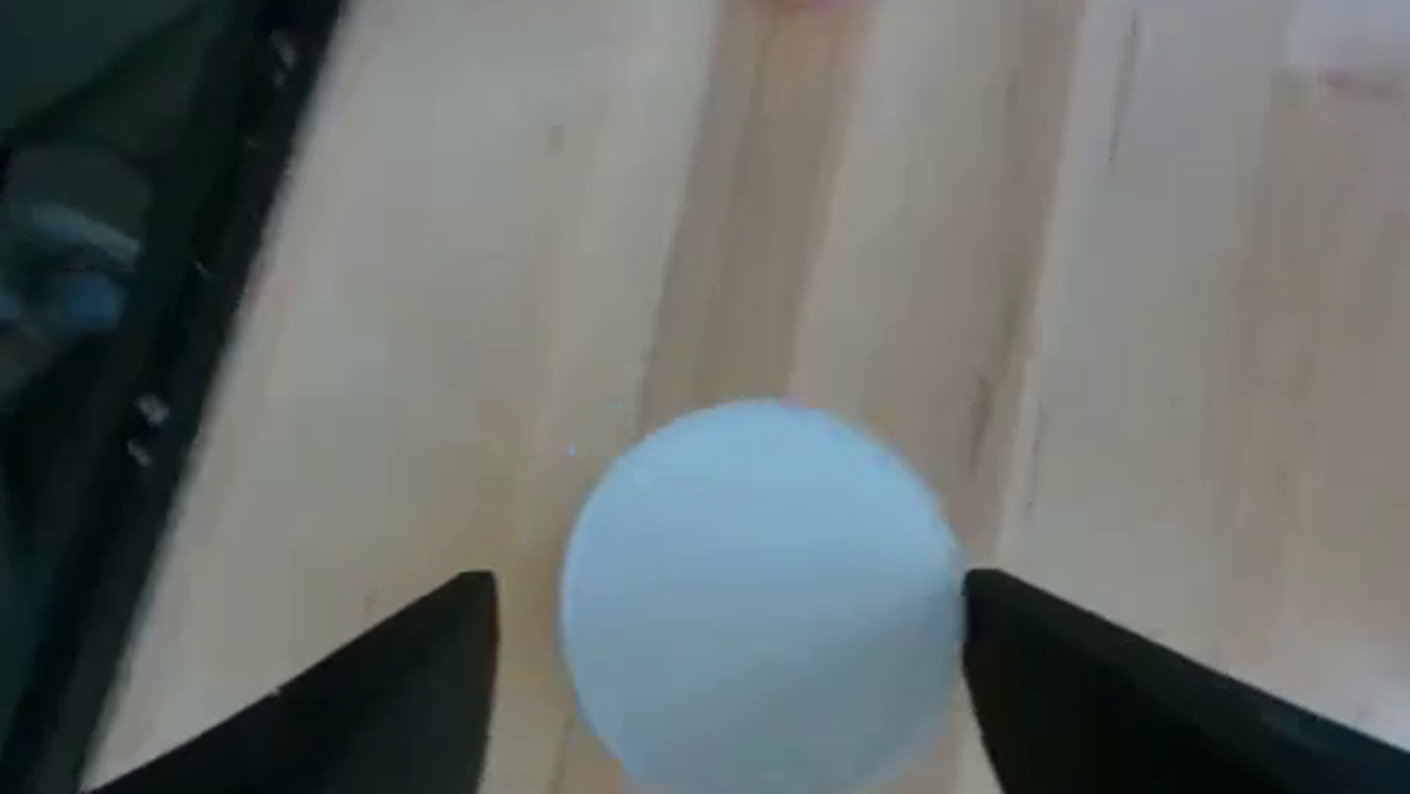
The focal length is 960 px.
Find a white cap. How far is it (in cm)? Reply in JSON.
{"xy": [763, 643], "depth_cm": 10.0}
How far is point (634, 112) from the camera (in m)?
0.174
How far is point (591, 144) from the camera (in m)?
0.172
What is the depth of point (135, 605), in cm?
15.1
